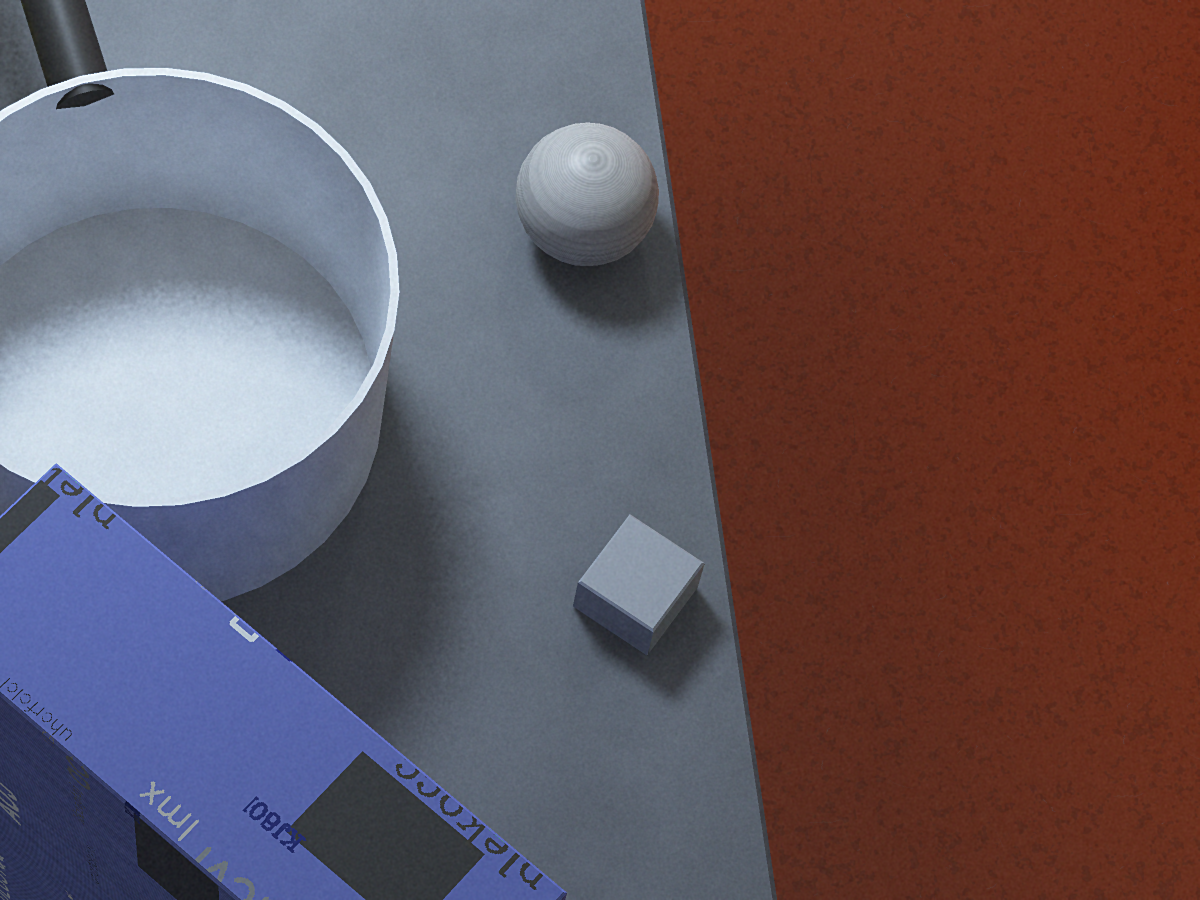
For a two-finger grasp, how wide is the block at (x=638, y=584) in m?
Roughly 0.03 m.

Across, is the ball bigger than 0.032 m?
Yes.

